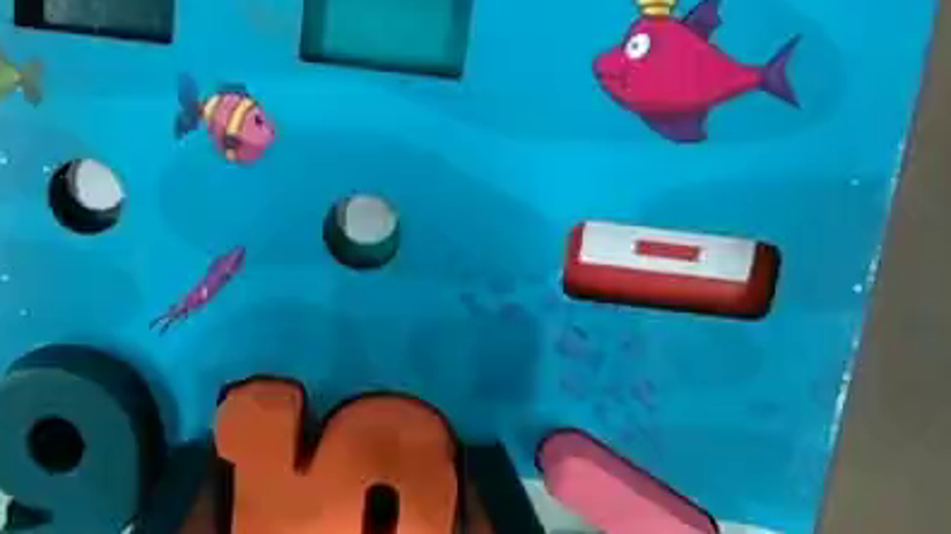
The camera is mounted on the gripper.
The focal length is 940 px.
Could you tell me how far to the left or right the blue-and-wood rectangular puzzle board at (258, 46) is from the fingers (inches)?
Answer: Left by 0.5 in
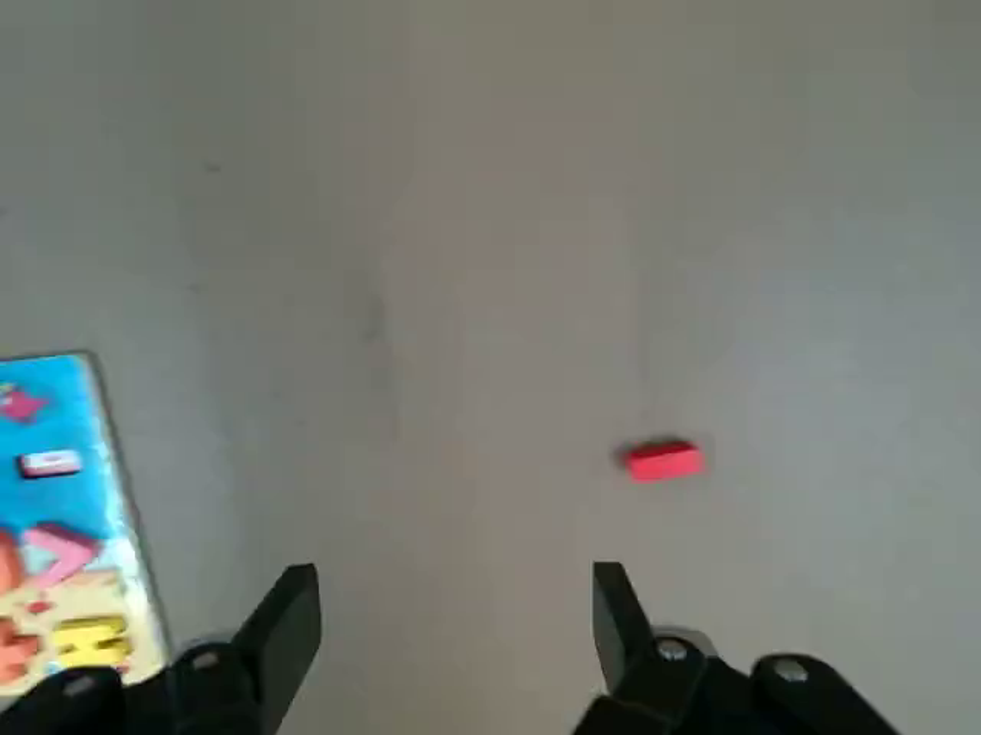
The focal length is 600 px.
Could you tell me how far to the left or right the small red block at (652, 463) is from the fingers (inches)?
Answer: Right by 3.2 in
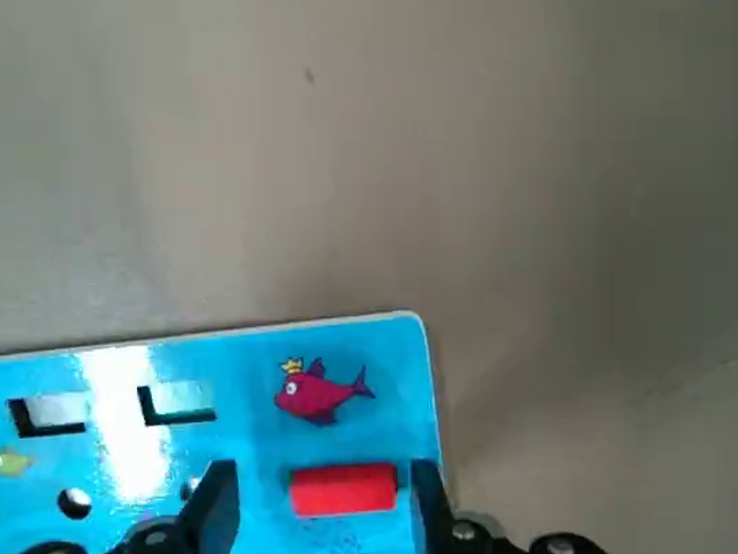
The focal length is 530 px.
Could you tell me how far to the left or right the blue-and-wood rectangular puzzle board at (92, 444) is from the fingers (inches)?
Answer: Left by 3.1 in
